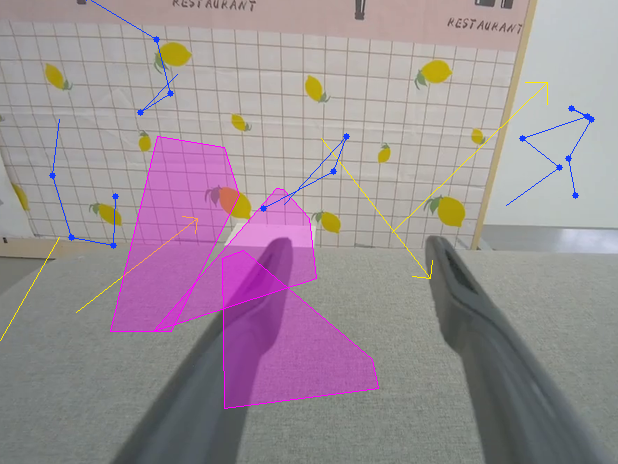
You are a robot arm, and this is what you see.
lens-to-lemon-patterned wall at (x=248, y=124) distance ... 33.1 inches
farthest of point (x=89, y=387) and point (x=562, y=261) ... point (x=562, y=261)
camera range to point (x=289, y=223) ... 38.1 inches
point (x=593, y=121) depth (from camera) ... 36.8 inches
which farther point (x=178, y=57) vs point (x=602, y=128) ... point (x=602, y=128)
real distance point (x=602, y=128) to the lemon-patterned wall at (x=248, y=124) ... 41.9 inches
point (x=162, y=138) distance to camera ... 34.4 inches
